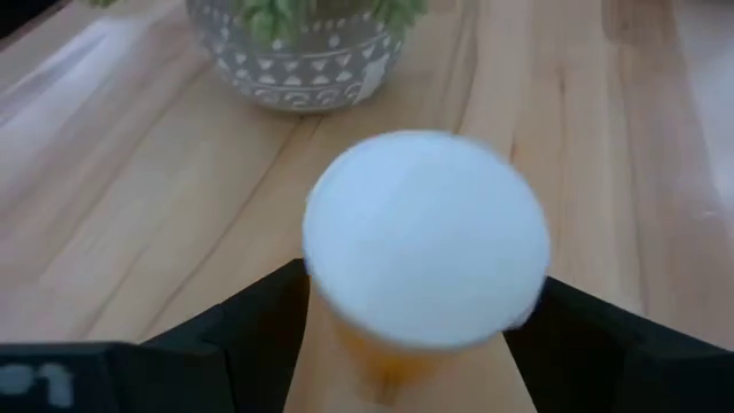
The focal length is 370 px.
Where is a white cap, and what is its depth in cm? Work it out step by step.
Pixel: (427, 244)
Edges: (309, 200), (543, 278)
Apparent size = sqrt((543 - 309)^2 + (278 - 200)^2) = 247 px
True size ≈ 4.6 cm
Depth = focal length * true size / apparent size = 370 * 4.6 / 247 = 6.9 cm
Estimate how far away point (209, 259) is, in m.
0.135
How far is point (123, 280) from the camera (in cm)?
13.0
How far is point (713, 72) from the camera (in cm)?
20.1
